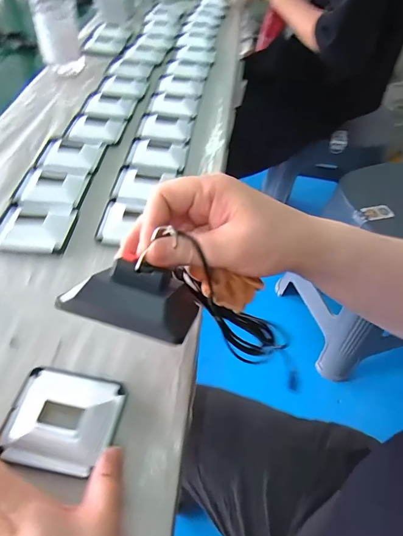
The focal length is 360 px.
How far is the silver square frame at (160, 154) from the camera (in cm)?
48.0
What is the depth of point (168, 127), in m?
0.508
